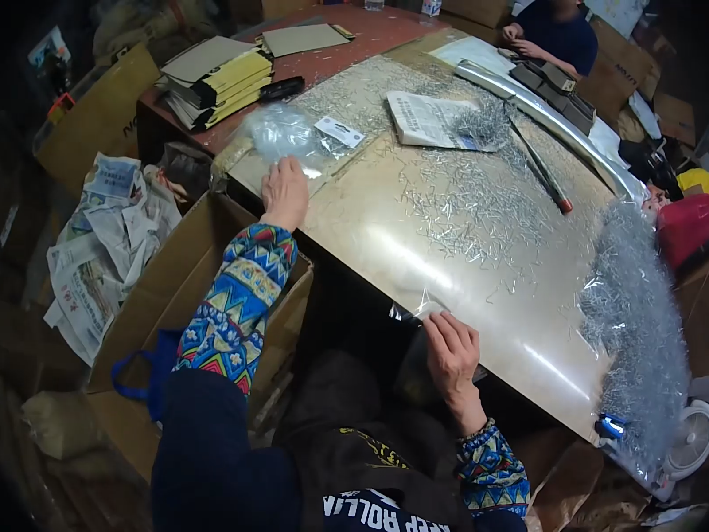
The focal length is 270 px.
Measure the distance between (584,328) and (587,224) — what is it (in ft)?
0.889

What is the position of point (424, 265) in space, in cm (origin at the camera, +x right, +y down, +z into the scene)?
(11.4, -0.1, 43.6)

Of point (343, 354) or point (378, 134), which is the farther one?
point (343, 354)

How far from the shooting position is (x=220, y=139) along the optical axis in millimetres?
536

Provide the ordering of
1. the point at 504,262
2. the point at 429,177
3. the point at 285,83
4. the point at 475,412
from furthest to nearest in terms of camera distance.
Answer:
the point at 285,83 → the point at 429,177 → the point at 504,262 → the point at 475,412

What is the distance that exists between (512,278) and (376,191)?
0.965 feet

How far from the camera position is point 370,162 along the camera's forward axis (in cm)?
50.6

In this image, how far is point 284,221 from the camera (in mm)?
389

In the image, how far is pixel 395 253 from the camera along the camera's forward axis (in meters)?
0.443

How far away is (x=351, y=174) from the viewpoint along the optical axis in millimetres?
496

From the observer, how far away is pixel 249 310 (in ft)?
1.005

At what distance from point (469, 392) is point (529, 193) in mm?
437

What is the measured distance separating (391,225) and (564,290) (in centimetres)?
37.6

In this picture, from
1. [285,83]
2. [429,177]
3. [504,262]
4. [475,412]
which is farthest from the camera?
[285,83]

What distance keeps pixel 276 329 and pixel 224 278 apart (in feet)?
0.702

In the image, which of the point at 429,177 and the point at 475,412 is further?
the point at 429,177

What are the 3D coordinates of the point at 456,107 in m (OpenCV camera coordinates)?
(0.253, -0.404, 0.572)

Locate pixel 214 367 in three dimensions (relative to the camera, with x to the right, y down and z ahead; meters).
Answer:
(-0.142, 0.100, 0.235)

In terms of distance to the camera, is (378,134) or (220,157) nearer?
(220,157)

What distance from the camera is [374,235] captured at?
0.453 m

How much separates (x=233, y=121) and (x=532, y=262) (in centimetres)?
74.1

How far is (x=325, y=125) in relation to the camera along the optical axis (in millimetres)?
516

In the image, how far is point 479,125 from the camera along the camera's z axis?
0.509m
